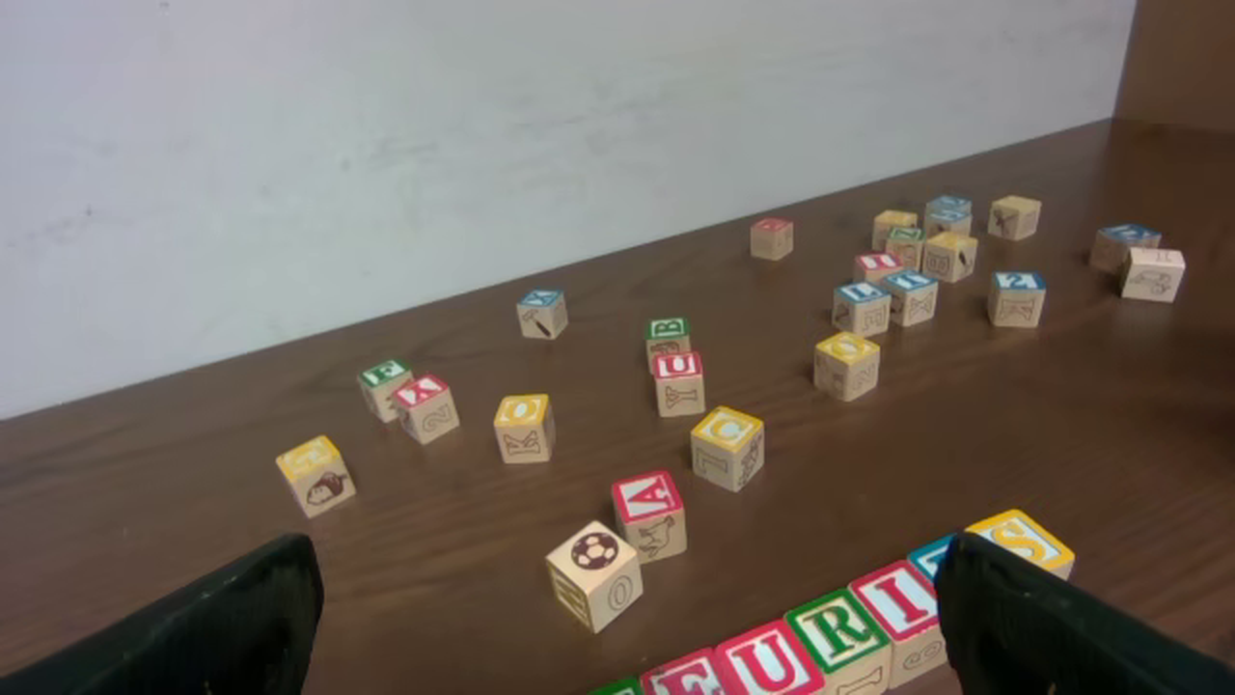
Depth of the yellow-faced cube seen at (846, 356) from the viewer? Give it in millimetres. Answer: Approx. 389 millimetres.
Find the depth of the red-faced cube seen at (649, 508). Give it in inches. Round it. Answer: Approx. 12 inches.
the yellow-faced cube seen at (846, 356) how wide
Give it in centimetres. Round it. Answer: Approx. 4 centimetres.
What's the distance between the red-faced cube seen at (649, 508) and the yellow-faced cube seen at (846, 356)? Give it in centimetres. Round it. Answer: Approx. 17 centimetres.
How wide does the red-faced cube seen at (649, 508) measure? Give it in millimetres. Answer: Approx. 32 millimetres.
